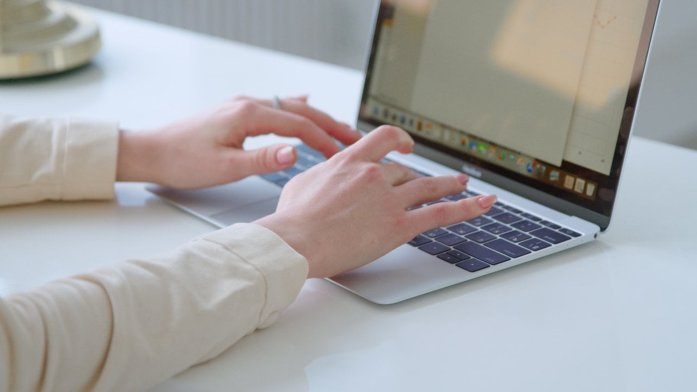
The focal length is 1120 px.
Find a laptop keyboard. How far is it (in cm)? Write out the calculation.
Location: (470, 233)
Opposite edges: (261, 175), (576, 236)
Span in the image = sqrt((576 - 261)**2 + (236 - 175)**2) = 321 px
Actual span ~ 22.0 cm
Distance from the camera = focal length * actual span / span in the image = 1120 * 22.0 / 321 = 76.8 cm
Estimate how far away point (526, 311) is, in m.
0.695
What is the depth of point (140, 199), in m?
0.834
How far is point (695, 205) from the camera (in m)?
0.857
